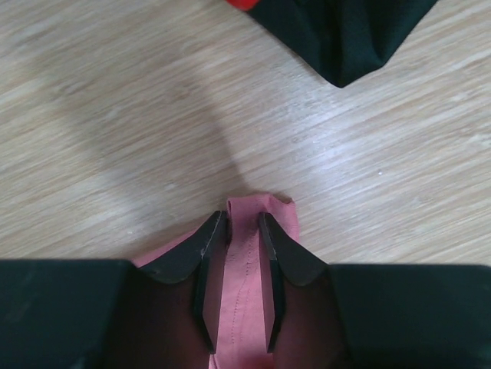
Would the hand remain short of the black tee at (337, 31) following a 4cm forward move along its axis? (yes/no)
No
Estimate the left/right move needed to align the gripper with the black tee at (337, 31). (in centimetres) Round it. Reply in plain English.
4cm right, approximately.
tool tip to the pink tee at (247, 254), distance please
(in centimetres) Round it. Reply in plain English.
Around 2cm, I'd say.
